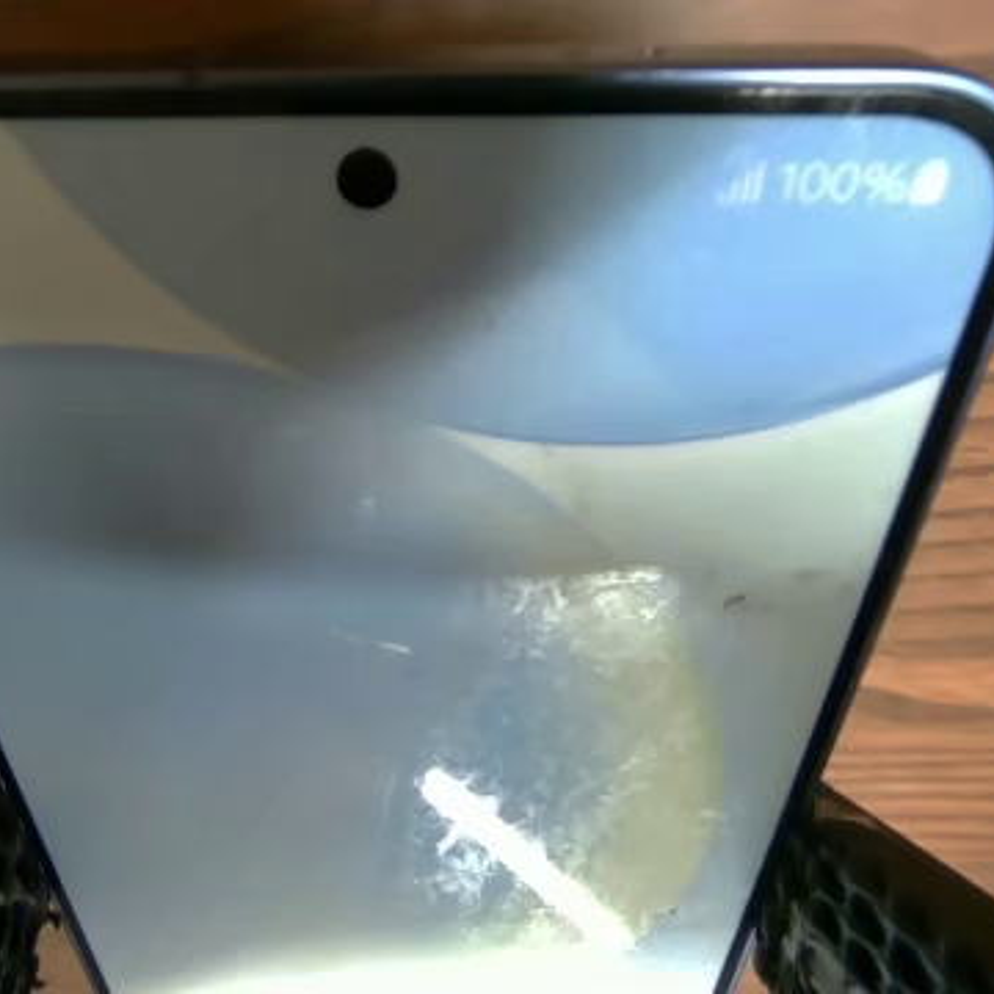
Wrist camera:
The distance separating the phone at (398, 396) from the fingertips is 2.2in.
